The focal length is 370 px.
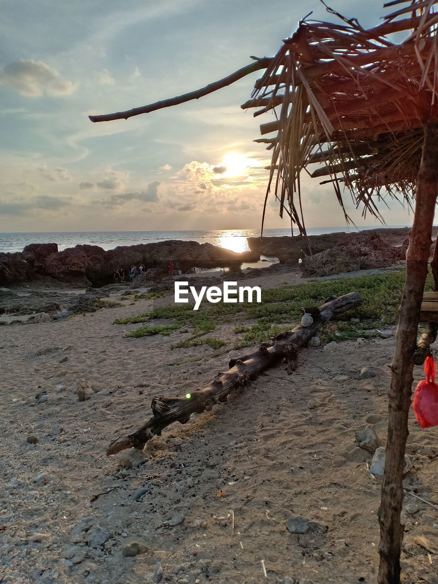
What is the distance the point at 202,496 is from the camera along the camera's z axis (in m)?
3.71

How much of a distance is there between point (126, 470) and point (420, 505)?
300 centimetres

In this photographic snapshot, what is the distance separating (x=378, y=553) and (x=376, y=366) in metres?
3.88

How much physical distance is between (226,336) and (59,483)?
557 centimetres

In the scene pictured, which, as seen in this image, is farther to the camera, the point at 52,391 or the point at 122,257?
the point at 122,257

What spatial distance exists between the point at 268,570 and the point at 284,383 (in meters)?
3.34

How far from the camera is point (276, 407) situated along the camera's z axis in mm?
5309

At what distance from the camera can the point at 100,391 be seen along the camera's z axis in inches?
264

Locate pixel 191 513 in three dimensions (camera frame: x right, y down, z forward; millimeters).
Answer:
(-253, 2067, 3484)

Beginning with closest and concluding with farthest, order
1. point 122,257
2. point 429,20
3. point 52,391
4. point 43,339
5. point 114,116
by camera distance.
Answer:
point 429,20 → point 114,116 → point 52,391 → point 43,339 → point 122,257

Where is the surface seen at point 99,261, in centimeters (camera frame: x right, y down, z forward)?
(-992, -256, 3111)

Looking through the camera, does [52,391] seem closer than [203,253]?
Yes

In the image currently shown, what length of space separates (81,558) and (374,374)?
4616 mm

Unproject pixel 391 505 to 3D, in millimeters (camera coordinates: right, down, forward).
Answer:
(1145, 1421, 2488)

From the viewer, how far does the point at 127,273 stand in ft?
105

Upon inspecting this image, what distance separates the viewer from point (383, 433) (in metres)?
4.27

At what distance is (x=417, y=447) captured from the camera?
396cm

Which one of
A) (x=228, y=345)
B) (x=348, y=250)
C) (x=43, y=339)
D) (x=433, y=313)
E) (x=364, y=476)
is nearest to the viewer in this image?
(x=433, y=313)

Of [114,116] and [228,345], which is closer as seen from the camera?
[114,116]

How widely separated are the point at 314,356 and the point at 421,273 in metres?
4.70

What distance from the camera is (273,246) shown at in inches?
1683

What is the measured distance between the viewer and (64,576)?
9.57ft

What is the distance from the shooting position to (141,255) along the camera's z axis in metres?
33.2
